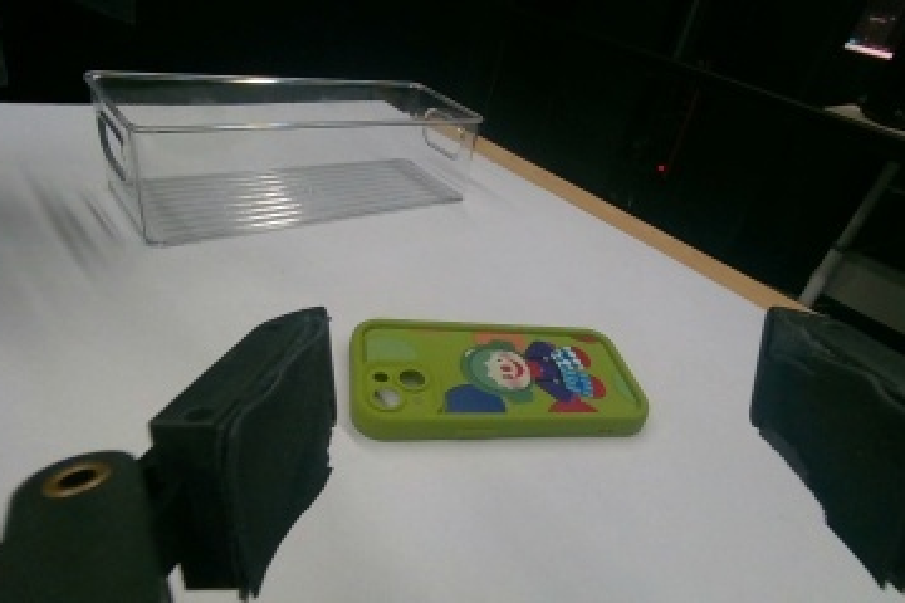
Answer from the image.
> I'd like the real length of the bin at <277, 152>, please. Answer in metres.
0.234m
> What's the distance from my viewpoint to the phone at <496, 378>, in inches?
10.9in
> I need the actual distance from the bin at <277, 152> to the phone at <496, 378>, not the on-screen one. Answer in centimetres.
20.8cm
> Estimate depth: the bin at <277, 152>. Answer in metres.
0.350m
